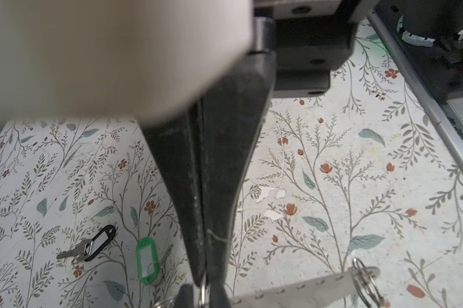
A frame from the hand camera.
Does the straight-line distance between the gripper's fingertips and the keys at 71,253 exceed 100 mm?
(A) No
(B) Yes
Answer:
(B)
Is the claw hovering to the right of the black tag at 99,239?
(A) Yes
(B) No
Answer:
(A)
